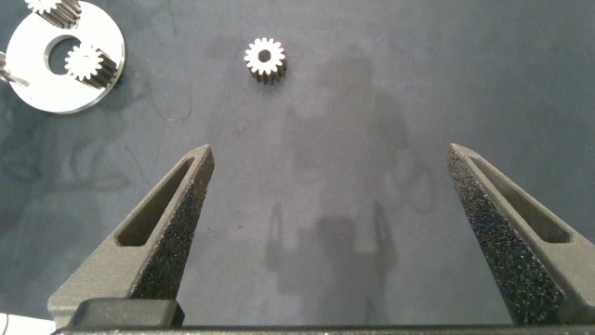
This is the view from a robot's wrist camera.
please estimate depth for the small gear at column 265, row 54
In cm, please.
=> 32.5 cm
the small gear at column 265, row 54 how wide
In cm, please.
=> 4.0 cm
